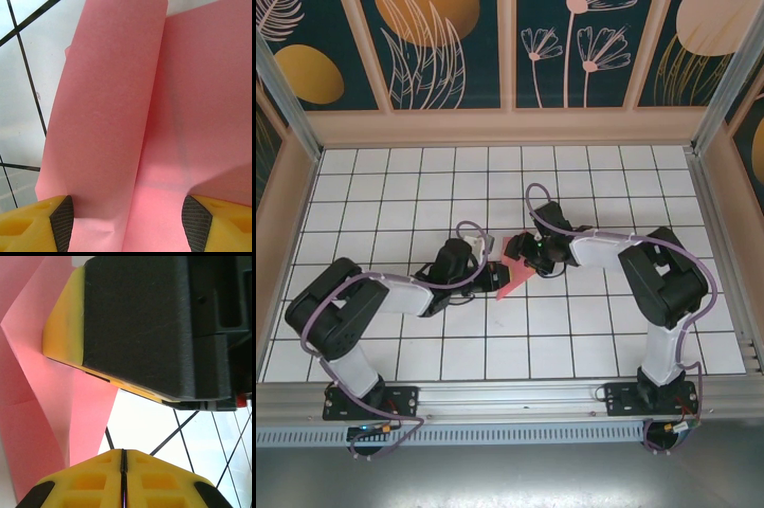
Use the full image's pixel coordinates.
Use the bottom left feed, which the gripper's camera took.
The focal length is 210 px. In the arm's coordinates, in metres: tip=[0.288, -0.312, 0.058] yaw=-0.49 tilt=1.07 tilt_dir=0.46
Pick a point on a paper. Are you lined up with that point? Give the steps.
Paper: pixel (33, 408)
Where the gripper would land if lowered straight down: (65, 457)
Gap right in the picture ≈ -0.024 m
Gap up in the picture ≈ 0.027 m
Picture right, in the arm's axes = (cos(yaw), sin(yaw)) = (cos(-0.49), sin(-0.49)) = (0.882, -0.471)
Picture up, in the arm's axes = (-sin(yaw), cos(yaw)) = (0.471, 0.882)
Move = gap right * picture right + gap up * picture up = -0.024 * (0.882, -0.471) + 0.027 * (0.471, 0.882) = (-0.008, 0.035) m
Target = tip + move = (0.288, -0.312) + (-0.008, 0.035) = (0.280, -0.277) m
Distance to move = sqrt((-0.008)^2 + 0.035^2) = 0.036 m
Lined up (within 0.02 m)? 0.036 >= 0.02, so no
